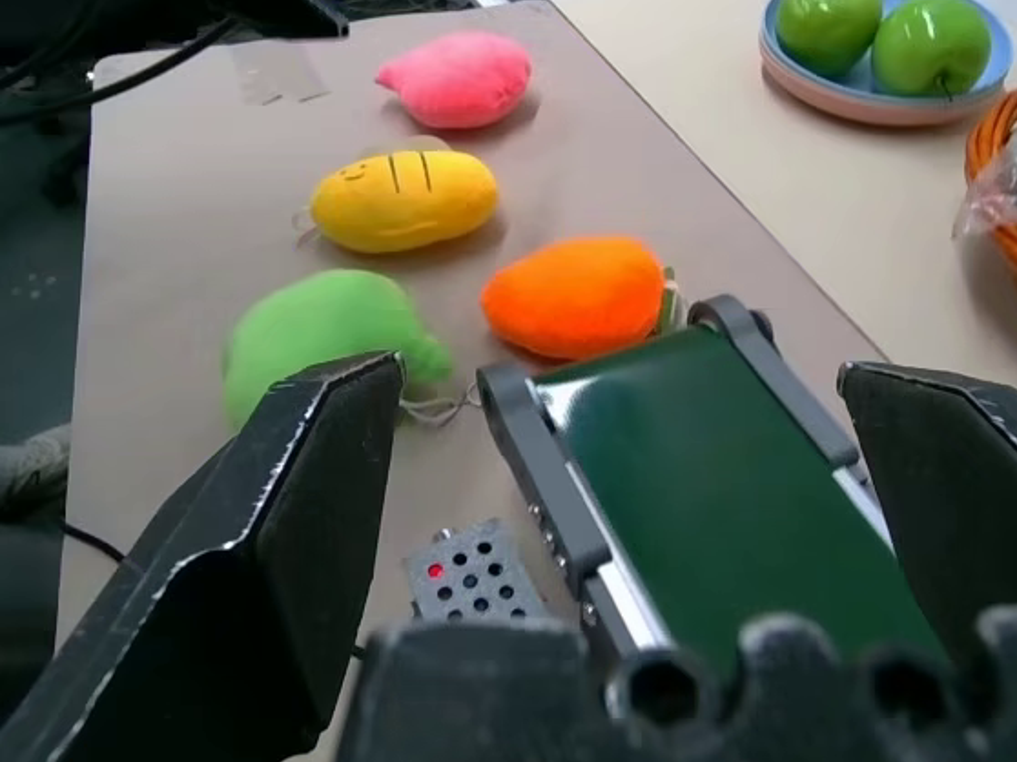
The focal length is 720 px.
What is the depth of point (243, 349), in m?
0.307
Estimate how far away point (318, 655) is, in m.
0.067
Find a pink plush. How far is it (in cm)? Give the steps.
Location: (456, 79)
Edge pixels: (376, 81), (531, 81)
Size in pixels = 531 − 376 = 155 px
Actual size ≈ 10.9 cm
Depth = focal length × actual size / size in pixels = 720 × 10.9 / 155 = 50.6 cm
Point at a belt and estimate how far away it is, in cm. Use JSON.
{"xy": [728, 487], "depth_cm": 23.8}
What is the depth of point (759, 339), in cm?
28.1
